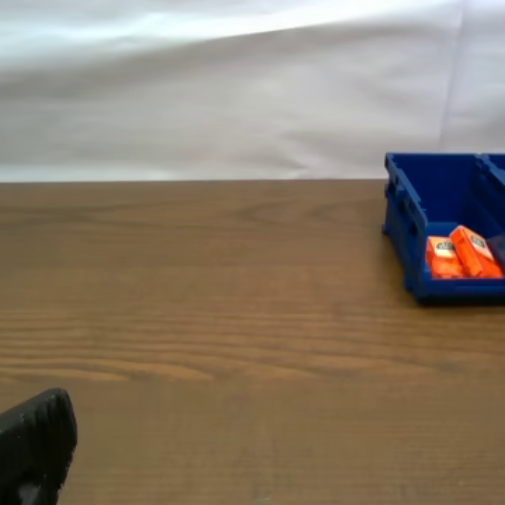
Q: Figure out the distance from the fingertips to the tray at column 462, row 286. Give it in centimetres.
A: Distance is 30cm.
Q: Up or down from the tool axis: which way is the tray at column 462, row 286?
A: Go down.
